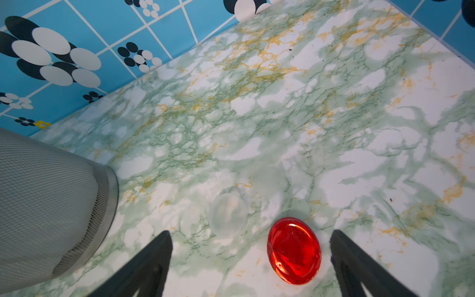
Operator: Report the distance the red lid at <294, 251> lies ahead of the fingertips along the gripper's heading.
Robot: 59 mm
Operator: Relative to the gripper, how far over to the left or right is the red lid at <294, 251>?
Robot: 53 mm right
